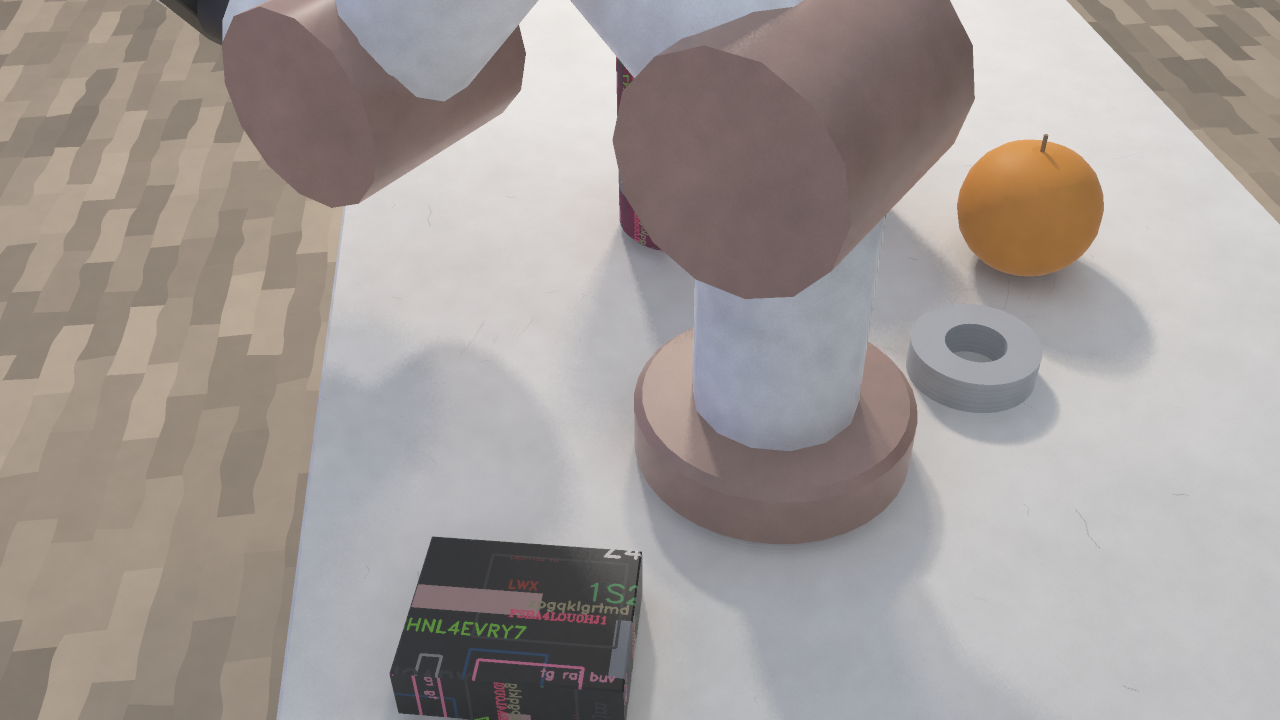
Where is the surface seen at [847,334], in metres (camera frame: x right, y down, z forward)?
(0.088, -0.011, 0.511)

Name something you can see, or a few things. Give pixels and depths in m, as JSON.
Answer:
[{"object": "box", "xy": [520, 632], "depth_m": 0.475}]

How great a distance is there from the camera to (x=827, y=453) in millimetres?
541

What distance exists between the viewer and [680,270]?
0.710 m

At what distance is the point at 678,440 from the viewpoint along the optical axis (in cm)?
54.8

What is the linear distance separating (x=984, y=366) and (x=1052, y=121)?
12.22 inches

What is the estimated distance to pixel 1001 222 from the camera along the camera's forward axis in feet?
2.174

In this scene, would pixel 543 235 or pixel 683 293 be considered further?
pixel 543 235

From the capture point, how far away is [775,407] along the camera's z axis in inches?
20.74

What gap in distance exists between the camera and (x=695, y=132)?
44.1 cm

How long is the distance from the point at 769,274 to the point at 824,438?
115 mm

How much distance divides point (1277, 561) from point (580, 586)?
311 mm

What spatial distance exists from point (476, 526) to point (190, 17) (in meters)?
0.329

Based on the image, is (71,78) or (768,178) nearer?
(768,178)

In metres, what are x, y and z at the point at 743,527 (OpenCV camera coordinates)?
(0.046, 0.075, 0.537)

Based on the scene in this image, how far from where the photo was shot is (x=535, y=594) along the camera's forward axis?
1.607 feet

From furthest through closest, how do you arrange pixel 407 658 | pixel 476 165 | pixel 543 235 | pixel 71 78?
pixel 71 78, pixel 476 165, pixel 543 235, pixel 407 658

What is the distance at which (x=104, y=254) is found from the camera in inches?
74.67
